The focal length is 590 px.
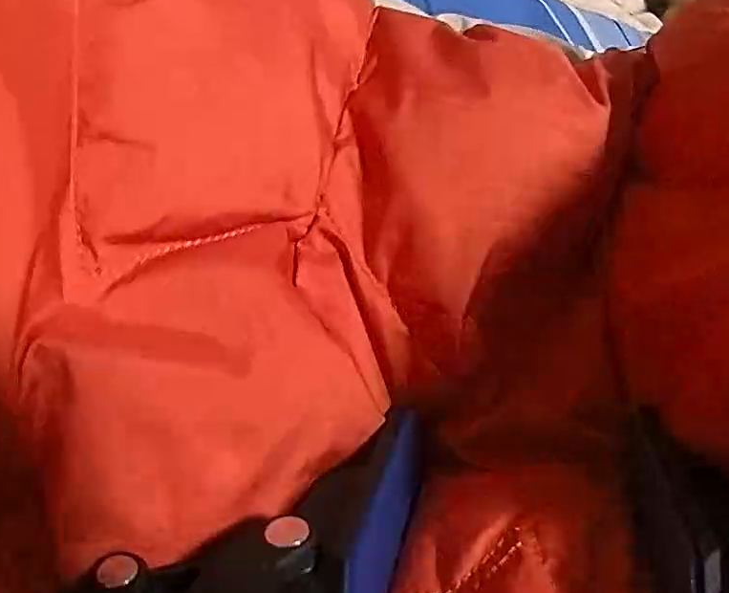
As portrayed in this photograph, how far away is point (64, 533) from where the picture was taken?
8.1 centimetres

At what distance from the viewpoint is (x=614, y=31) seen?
39.4 cm

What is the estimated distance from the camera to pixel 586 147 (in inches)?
4.90

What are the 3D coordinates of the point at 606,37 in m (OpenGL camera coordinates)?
(0.171, 0.195, -0.380)

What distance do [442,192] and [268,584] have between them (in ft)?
0.280

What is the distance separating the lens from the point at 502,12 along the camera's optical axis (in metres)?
0.354

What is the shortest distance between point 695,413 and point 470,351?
47mm

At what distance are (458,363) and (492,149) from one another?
0.156 feet

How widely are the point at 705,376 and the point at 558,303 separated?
0.040m

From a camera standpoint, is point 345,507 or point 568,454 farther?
point 568,454

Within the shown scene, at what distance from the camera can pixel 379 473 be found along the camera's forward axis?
0.095 metres

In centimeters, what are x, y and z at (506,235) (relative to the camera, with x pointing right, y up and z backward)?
(3.0, 1.3, -12.1)

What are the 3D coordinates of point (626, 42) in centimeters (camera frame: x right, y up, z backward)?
(19.2, 19.7, -38.8)

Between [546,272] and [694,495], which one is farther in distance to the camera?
[546,272]

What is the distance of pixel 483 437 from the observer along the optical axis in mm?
113

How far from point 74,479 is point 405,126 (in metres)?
0.099

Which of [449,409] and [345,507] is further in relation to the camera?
[449,409]

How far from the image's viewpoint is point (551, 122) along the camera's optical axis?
0.126m

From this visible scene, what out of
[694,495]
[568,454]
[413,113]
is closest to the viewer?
[694,495]

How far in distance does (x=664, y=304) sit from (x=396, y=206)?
59 millimetres

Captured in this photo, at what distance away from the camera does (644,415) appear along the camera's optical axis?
0.326 ft

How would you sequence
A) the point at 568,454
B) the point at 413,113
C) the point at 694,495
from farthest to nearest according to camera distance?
the point at 413,113, the point at 568,454, the point at 694,495

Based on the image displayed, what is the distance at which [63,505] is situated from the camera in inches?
3.26
